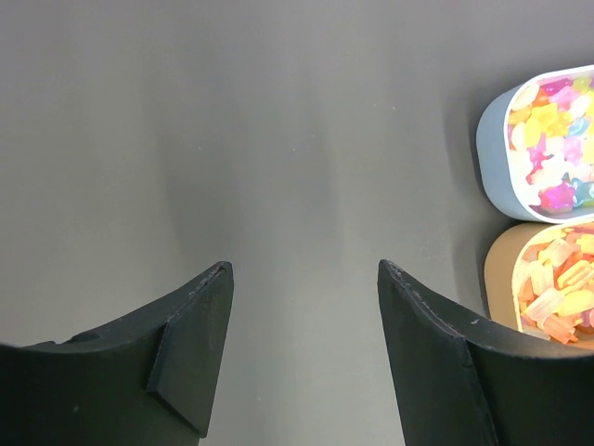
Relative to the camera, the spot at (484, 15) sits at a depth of 27.6 cm.
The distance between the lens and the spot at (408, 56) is 27.3 cm.
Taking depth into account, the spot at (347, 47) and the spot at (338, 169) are 9.1 cm apart.
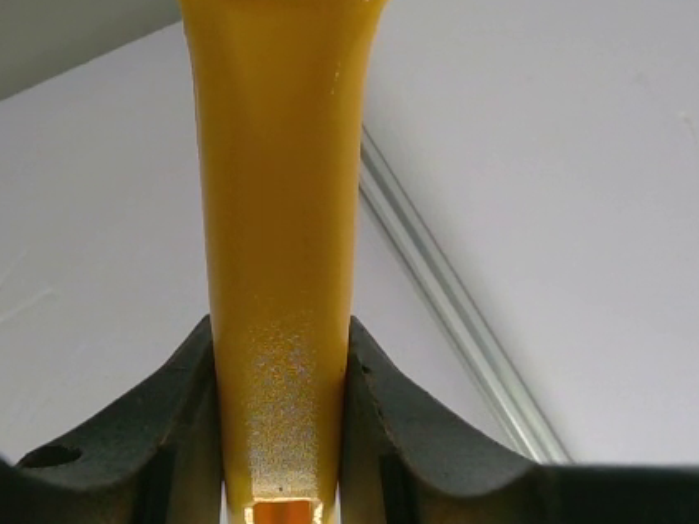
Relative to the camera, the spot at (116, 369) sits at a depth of 50.5 cm.
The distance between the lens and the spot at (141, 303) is 51.8 cm.
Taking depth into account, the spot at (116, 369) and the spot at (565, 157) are 36.8 cm apart.
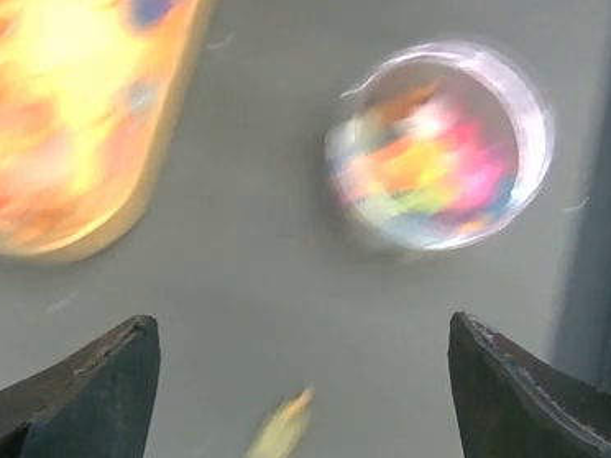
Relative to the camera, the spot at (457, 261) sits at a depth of 30.9 cm.
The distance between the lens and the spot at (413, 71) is 29.7 cm.
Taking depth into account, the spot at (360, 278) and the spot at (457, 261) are 4.8 cm apart.
